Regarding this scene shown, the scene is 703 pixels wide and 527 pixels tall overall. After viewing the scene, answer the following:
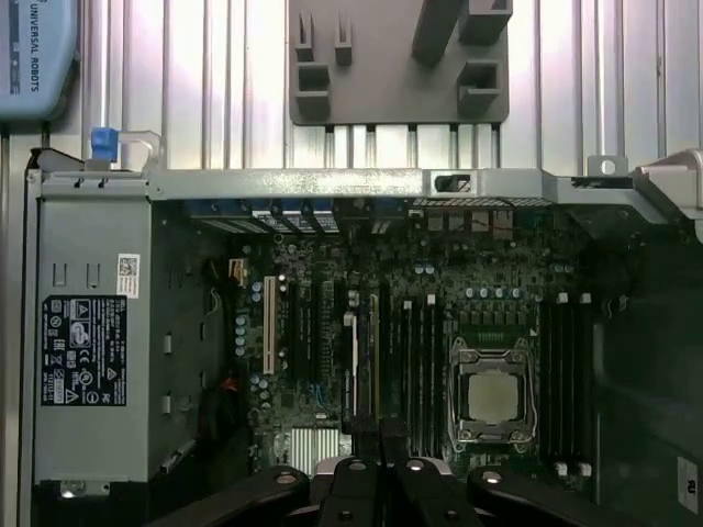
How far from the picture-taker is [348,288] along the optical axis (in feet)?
1.287

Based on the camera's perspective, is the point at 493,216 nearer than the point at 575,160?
Yes

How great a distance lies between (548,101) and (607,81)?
0.061 meters

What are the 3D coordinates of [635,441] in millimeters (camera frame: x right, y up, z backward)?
(219, -132, -330)

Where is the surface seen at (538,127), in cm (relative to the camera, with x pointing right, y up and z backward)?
(18.1, 13.6, -41.4)

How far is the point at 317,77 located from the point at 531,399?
0.343 meters

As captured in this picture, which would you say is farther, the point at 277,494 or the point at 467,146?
the point at 467,146

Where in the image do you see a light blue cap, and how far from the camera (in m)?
(33, 44), 0.390 m

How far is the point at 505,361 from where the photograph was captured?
1.263ft

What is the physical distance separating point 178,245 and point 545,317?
0.311m

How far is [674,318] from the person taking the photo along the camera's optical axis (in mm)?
283

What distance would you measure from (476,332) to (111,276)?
0.959 feet

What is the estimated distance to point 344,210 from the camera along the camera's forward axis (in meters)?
0.285

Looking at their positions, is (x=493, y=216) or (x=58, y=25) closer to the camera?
(x=493, y=216)

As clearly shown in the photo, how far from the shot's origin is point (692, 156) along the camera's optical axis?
24.8 centimetres

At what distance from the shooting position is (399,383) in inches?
15.35

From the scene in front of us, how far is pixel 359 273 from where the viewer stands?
0.394 metres

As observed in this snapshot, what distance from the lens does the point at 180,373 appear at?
295 mm
